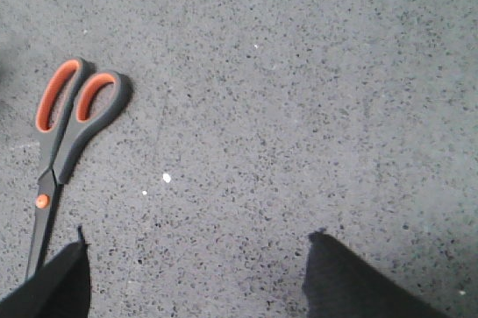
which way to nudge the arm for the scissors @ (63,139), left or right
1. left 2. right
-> 1
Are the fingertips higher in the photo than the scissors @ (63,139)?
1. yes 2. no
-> 2
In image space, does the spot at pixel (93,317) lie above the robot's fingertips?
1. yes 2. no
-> 2
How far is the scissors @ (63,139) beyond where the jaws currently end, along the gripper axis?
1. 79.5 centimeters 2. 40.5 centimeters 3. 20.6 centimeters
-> 3
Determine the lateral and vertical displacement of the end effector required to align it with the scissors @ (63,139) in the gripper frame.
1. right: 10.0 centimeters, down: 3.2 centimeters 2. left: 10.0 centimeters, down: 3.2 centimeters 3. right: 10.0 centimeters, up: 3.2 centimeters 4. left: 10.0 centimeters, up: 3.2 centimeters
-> 2
